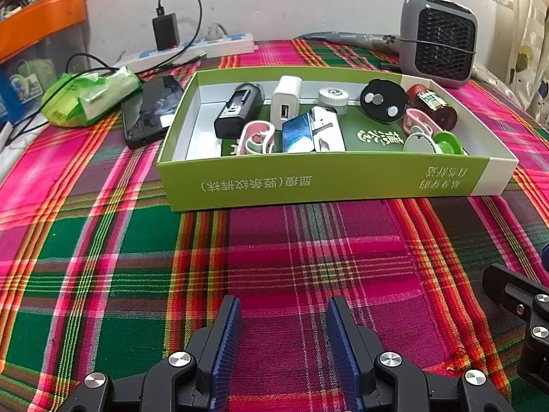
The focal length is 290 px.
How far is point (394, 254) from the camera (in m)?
0.148
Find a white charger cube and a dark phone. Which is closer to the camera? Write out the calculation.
White charger cube: at (283, 102), depth ≈ 20.0 cm
Dark phone: at (148, 110), depth ≈ 25.8 cm
Depths: 20.0 < 25.8
Closer to the camera: white charger cube
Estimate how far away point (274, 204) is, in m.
0.173
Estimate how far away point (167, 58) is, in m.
0.402
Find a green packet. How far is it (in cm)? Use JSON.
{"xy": [86, 98], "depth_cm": 23.9}
